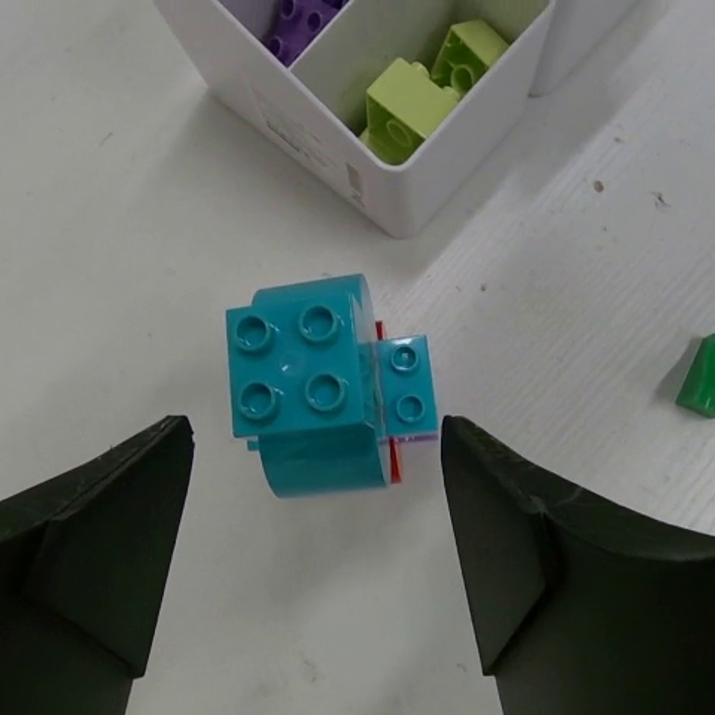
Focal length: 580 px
How much space is there between your fingertips and the white tray located at column 420, row 185 (centimetres)? Leave out the unit.

12.5

